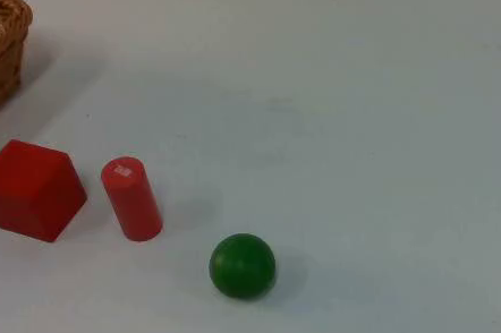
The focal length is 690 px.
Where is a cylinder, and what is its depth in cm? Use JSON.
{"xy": [132, 201], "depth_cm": 47.2}
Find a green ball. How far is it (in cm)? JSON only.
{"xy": [243, 265], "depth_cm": 44.7}
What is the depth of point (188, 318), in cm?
46.2
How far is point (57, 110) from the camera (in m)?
0.60
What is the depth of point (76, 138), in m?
0.58
